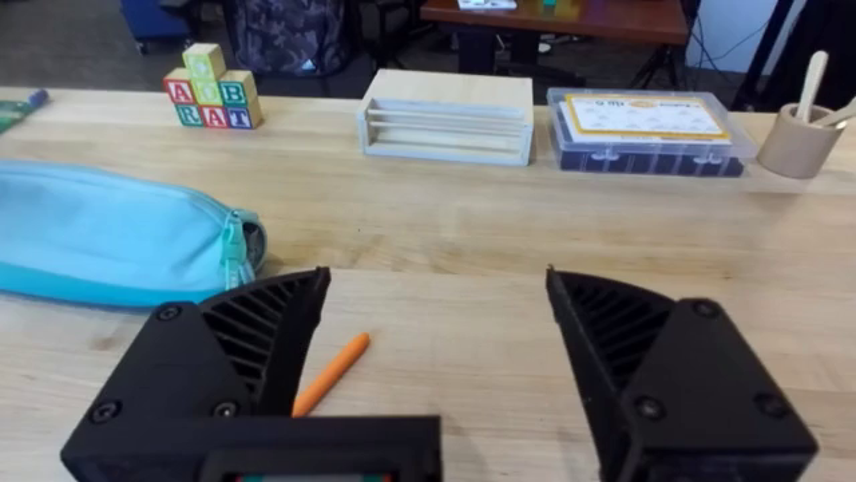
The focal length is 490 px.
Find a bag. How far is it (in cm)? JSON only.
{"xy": [117, 240], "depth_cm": 34.4}
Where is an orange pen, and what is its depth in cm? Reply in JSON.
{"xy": [316, 390], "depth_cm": 31.2}
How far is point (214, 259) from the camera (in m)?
0.346
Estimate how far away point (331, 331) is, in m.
0.356
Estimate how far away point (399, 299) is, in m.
0.380
